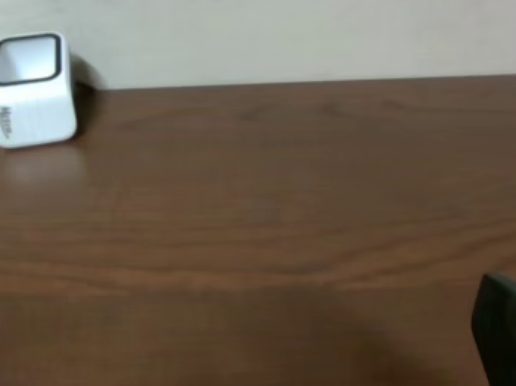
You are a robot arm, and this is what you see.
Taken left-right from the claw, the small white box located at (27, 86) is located 19.7 cm to the left.
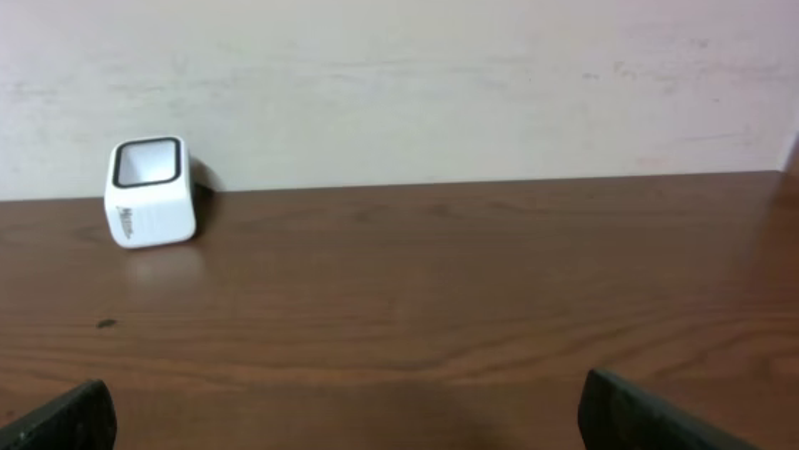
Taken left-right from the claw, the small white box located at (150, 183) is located 19.8 cm to the left.
